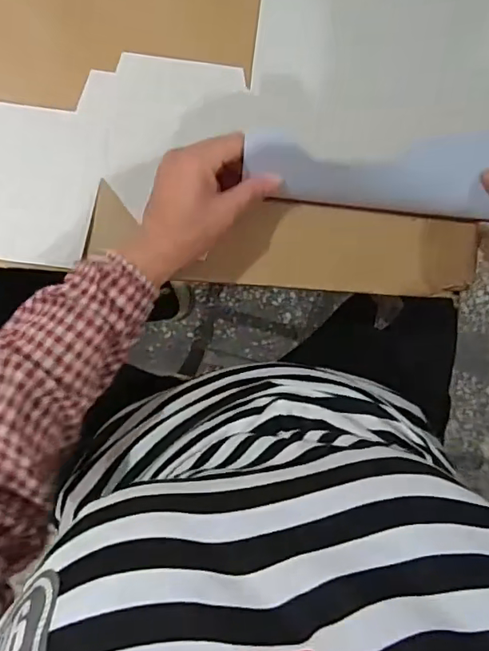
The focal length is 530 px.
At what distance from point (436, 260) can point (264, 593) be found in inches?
12.98

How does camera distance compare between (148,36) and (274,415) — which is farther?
(148,36)

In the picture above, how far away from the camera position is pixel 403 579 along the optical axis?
0.661 feet

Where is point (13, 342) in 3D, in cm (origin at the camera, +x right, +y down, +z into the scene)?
(-15.5, 1.1, 35.9)

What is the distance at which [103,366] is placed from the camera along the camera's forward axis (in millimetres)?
394

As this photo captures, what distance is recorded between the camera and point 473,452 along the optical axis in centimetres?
123.6

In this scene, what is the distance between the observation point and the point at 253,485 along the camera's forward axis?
9.52 inches

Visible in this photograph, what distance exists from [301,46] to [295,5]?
35 millimetres

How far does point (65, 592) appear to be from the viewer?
21.2 cm

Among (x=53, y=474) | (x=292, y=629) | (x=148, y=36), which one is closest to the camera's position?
(x=292, y=629)

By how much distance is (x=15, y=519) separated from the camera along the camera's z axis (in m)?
0.324

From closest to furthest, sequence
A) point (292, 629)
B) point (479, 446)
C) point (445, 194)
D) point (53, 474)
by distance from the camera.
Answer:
point (292, 629) → point (53, 474) → point (445, 194) → point (479, 446)

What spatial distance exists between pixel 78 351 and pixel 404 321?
1.266 ft

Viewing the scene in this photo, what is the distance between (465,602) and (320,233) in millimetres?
314

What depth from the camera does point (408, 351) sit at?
610mm

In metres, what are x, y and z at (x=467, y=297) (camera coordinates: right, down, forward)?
(0.505, -0.065, 1.209)

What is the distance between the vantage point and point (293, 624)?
0.633 feet

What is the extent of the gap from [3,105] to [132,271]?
209 mm

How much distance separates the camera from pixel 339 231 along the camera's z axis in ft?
1.489

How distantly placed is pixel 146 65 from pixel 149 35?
0.058 m

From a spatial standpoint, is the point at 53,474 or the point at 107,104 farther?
the point at 107,104

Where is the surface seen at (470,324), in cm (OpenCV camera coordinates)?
(52.0, -0.3, 123.0)

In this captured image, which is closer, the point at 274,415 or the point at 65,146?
the point at 274,415
